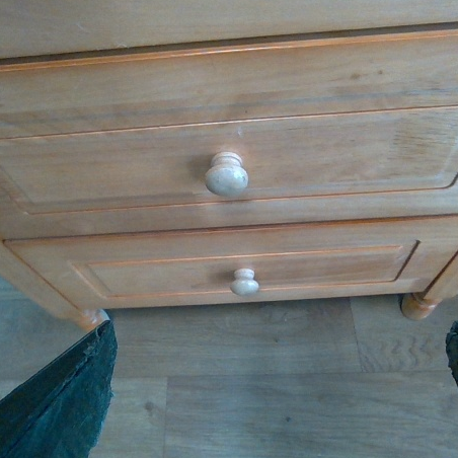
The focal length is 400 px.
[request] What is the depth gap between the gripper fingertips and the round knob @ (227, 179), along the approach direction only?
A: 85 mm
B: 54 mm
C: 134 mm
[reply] C
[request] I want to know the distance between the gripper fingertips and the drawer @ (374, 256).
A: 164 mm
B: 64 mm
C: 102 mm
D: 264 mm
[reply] D
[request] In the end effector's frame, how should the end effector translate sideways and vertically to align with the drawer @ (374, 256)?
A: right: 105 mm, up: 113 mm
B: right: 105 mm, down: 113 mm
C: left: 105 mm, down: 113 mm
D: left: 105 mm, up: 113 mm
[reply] B
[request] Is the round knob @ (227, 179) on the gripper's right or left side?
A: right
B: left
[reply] B
